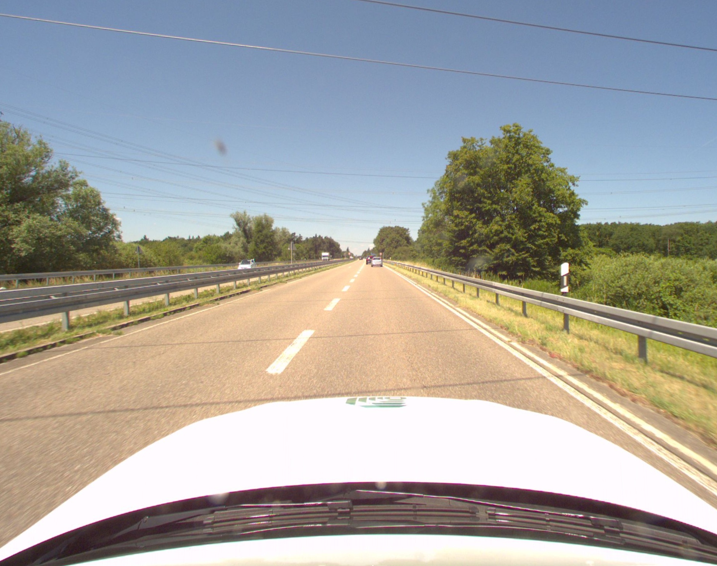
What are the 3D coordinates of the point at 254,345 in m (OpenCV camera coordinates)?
(-1.79, 1.07, 6.66)

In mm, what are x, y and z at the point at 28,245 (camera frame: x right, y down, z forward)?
(-24520, -2799, 28657)

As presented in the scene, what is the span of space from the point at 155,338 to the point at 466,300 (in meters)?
8.44

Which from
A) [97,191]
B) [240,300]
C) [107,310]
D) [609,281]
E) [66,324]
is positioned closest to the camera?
[66,324]

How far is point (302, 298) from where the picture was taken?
14.2 m

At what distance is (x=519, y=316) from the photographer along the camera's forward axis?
27.9ft

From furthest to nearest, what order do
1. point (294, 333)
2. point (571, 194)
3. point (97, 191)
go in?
point (97, 191) → point (571, 194) → point (294, 333)

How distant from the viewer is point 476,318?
8976mm

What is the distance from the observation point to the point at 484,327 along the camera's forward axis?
7889 millimetres

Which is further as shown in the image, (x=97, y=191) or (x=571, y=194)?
(x=97, y=191)

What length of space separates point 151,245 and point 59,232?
81.6ft

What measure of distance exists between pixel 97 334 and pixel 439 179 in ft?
101

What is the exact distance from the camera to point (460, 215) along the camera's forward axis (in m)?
25.1

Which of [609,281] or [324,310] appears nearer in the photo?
[324,310]

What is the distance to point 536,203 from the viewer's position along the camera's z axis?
77.5 ft

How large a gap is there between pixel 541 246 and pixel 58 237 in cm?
3599

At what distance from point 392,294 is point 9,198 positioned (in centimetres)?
3424

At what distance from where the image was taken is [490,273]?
75.9ft

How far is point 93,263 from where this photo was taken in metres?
42.0

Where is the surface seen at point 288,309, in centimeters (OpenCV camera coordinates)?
(-202, 77, 1119)

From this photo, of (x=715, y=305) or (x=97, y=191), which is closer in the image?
(x=715, y=305)

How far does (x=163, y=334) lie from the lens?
7908 mm

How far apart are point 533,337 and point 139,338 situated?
748 cm
